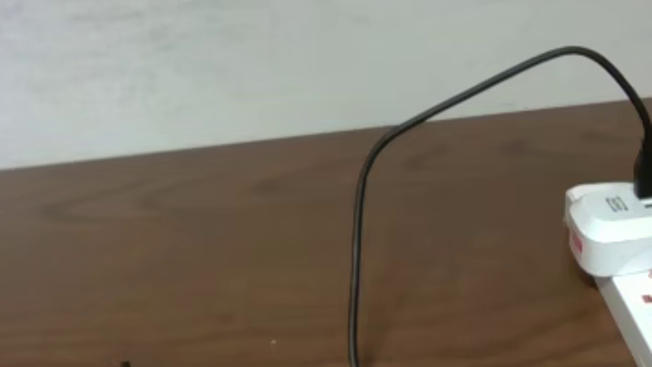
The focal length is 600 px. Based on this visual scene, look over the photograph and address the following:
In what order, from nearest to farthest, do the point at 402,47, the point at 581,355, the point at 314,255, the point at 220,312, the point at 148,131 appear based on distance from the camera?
1. the point at 581,355
2. the point at 220,312
3. the point at 314,255
4. the point at 402,47
5. the point at 148,131

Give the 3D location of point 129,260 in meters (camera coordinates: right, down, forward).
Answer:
(-0.146, 0.059, 0.478)

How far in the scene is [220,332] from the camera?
0.379 m

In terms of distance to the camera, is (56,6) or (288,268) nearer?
(288,268)

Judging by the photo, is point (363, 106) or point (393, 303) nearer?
point (393, 303)

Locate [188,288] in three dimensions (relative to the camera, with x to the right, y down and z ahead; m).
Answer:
(-0.092, 0.073, 0.429)

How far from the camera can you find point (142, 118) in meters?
0.651

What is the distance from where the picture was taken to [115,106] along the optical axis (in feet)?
2.121

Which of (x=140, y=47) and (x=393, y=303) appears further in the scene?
(x=140, y=47)

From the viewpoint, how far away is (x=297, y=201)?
0.513 m

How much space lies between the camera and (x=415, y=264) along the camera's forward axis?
1.316ft

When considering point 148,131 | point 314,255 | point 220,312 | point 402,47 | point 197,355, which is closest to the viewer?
point 197,355

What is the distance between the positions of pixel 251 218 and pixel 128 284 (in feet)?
0.345

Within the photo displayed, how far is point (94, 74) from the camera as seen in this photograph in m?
0.633

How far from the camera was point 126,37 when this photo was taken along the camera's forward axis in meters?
0.612

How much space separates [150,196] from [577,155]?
15.09 inches

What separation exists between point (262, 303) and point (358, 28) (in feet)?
0.996

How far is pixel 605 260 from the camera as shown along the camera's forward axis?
0.315 m

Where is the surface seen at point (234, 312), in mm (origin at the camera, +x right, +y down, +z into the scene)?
(-57, 83, 395)

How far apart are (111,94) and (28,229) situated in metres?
0.158

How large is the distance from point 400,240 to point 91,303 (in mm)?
218

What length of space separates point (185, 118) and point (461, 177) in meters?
0.302

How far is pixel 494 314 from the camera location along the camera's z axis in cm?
34.2
